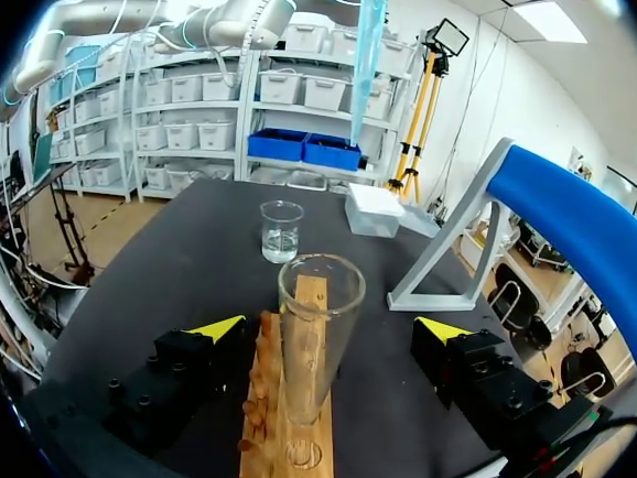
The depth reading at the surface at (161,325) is 230 millimetres.
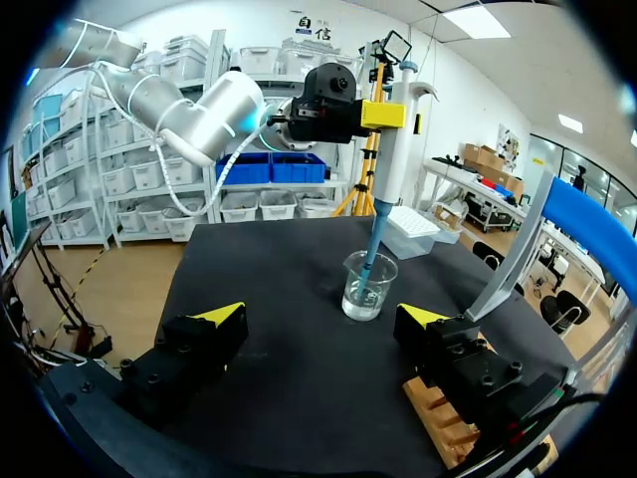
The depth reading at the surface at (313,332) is 256 millimetres.
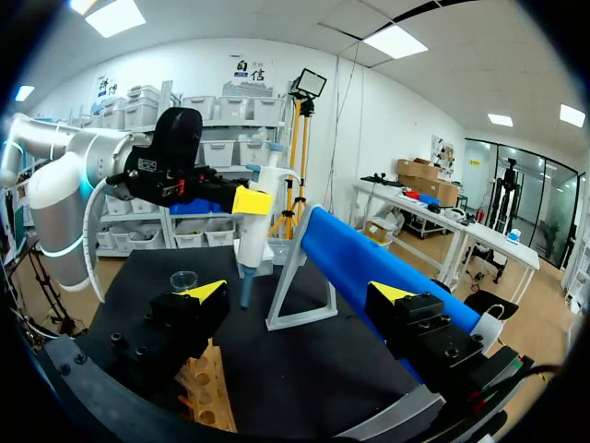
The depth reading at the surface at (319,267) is 253 millimetres.
